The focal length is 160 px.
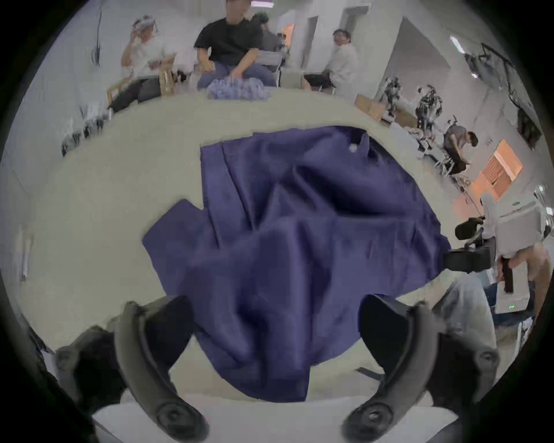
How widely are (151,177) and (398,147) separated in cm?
82.3

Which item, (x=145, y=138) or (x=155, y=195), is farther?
(x=145, y=138)

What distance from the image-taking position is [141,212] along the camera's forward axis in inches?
8.66

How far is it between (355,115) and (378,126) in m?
0.127

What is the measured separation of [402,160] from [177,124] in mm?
775

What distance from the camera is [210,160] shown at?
0.992 feet

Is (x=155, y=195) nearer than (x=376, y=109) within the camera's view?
Yes

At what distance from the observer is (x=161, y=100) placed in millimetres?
611

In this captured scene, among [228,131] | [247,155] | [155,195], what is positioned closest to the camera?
[155,195]

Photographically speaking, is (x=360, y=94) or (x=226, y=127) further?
(x=360, y=94)

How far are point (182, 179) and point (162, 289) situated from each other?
0.197m

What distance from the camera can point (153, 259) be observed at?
0.186 m

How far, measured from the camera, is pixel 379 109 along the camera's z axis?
1.827 metres

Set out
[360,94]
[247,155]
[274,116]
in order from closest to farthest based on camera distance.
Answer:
[247,155] → [274,116] → [360,94]

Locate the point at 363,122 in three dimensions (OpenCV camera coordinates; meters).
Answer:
(0.401, -0.465, 0.602)

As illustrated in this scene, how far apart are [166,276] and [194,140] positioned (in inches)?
12.81

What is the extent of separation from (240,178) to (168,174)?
0.156 metres

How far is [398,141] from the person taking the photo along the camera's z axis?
56.7 cm

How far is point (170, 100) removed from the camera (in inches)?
23.03

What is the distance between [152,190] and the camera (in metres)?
0.247

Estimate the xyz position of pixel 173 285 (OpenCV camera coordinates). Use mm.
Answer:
(-133, 81, 174)

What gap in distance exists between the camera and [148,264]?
0.181 metres

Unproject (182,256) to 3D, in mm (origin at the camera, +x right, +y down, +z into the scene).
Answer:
(-128, 46, 197)
